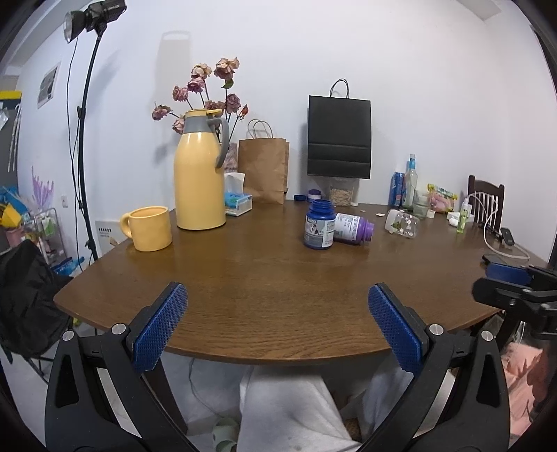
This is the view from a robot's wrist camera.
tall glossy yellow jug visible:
Yes.
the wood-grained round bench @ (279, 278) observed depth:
33.6 centimetres.
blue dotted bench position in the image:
Blue dotted bench not visible.
